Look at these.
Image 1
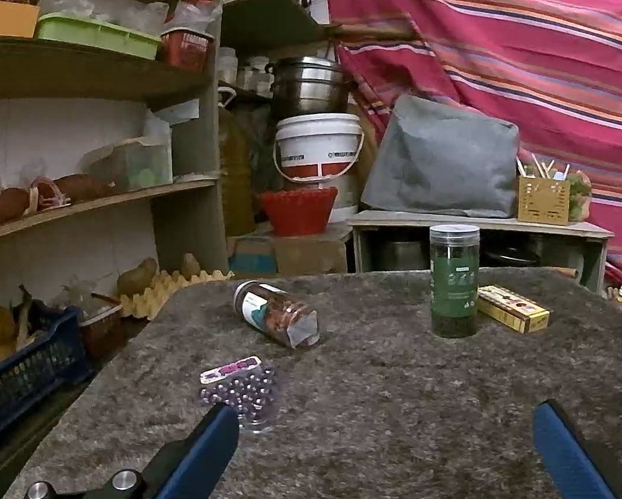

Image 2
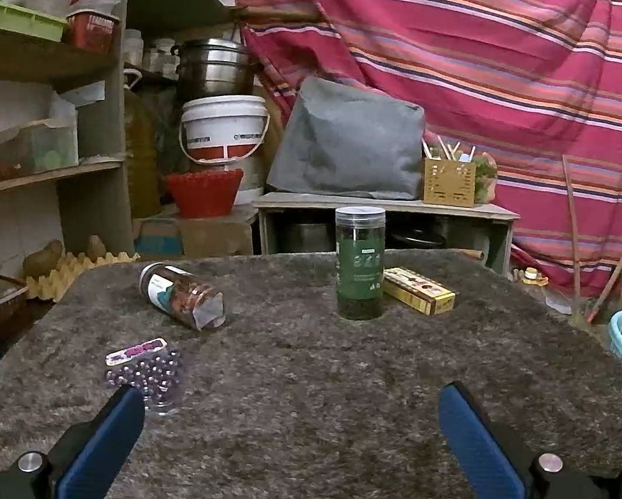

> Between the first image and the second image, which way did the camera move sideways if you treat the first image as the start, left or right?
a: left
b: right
b
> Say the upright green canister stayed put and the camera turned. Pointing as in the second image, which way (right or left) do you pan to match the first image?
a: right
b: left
b
